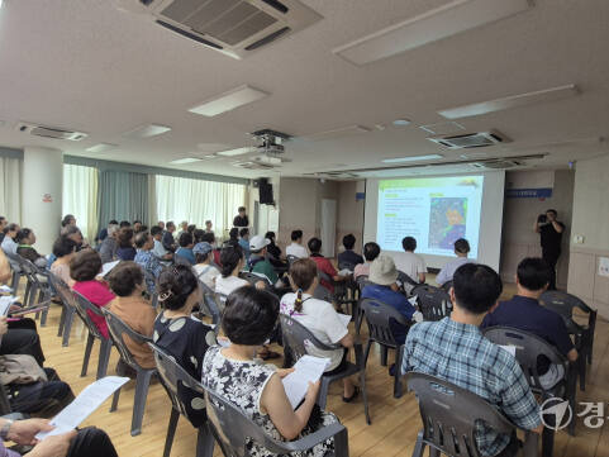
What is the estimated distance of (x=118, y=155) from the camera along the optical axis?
7.84 m

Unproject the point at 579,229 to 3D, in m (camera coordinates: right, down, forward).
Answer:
(4.91, 0.02, 5.86)

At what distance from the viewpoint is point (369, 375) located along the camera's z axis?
124 inches

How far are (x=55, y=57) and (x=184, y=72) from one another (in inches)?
38.2

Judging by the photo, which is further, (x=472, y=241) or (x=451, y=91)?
(x=472, y=241)

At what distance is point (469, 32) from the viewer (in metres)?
2.05

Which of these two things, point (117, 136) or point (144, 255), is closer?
point (144, 255)

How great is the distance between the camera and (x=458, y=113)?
361 cm

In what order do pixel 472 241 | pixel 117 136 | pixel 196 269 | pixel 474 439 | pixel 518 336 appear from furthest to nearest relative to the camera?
pixel 472 241
pixel 117 136
pixel 196 269
pixel 518 336
pixel 474 439

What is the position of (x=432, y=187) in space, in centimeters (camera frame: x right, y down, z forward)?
(320, -101, 832)

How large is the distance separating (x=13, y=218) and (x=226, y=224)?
542 centimetres

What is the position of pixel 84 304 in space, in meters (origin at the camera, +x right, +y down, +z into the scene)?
(-1.67, 0.58, 2.60)

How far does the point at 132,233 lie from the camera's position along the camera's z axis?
4.97 metres

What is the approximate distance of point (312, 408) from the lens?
1372 mm

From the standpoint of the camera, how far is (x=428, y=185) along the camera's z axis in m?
8.40

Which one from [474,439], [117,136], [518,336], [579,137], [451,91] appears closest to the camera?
[474,439]

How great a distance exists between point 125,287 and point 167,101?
2.26m

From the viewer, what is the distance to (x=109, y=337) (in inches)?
102

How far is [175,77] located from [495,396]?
3.22m

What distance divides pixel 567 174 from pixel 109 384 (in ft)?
29.9

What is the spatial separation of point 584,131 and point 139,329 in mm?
5294

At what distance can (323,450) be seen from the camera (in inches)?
53.9

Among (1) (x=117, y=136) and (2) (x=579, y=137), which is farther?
(1) (x=117, y=136)
